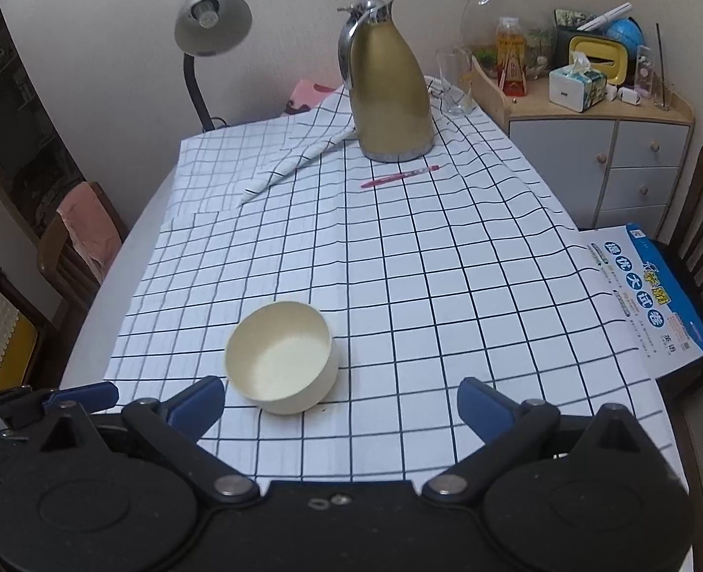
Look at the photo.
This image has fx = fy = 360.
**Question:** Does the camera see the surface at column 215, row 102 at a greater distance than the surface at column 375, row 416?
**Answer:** yes

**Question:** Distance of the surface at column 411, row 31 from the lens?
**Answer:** approximately 75.9 centimeters

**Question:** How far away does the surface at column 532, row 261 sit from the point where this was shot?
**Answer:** approximately 41.5 centimeters

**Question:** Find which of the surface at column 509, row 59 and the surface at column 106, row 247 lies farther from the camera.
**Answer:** the surface at column 106, row 247

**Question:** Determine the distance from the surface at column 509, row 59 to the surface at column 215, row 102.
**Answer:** approximately 78.3 centimeters

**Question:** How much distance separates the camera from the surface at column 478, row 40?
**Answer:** approximately 69.6 centimeters

